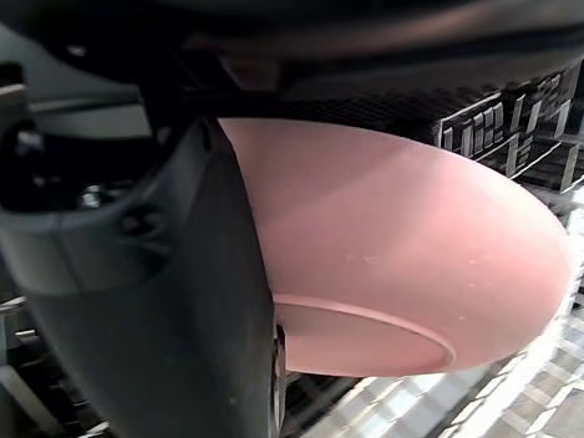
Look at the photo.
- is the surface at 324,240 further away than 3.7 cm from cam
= yes
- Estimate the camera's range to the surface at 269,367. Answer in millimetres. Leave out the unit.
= 82
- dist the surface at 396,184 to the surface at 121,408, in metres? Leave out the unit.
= 0.069
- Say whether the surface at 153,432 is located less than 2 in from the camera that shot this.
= no
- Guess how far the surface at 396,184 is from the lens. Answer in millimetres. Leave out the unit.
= 86
